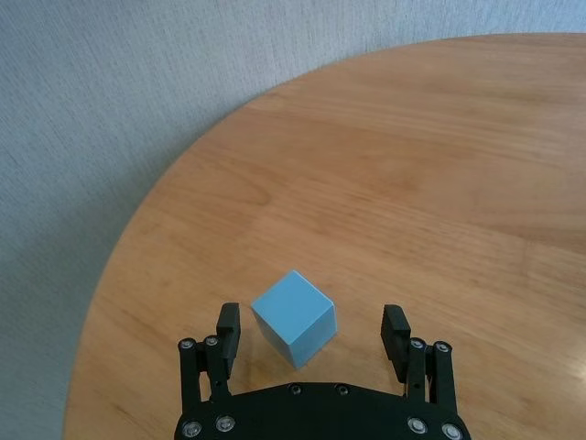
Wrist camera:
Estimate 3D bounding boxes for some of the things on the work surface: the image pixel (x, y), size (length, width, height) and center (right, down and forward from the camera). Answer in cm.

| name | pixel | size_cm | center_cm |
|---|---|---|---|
| blue cube | [297, 318] | [3.2, 3.1, 3.1] | [0.1, 5.3, 18.3] |

